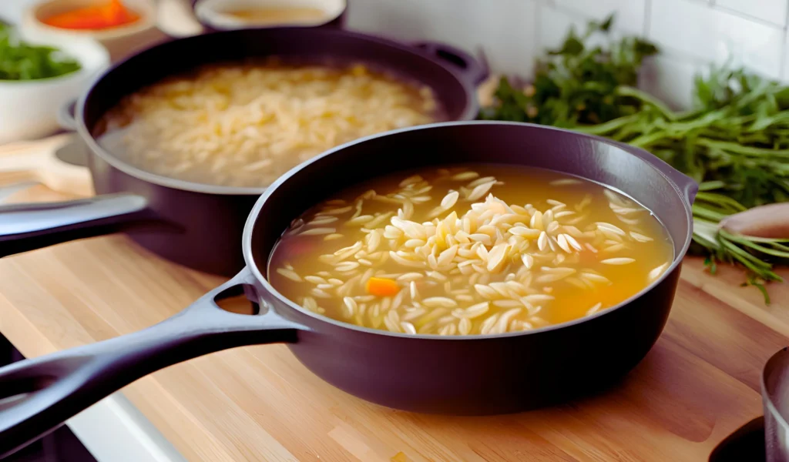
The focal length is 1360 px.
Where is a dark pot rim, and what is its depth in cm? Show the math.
Position in the image: (456, 338)
Edges: (241, 243), (689, 243)
Size in the image = 689 - 241 = 448 px
True size ≈ 25.0 cm
Distance from the camera = focal length · true size / size in the image = 1360 · 25.0 / 448 = 75.9 cm
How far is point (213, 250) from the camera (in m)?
0.879
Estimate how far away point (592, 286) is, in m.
0.778
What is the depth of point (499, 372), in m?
0.722
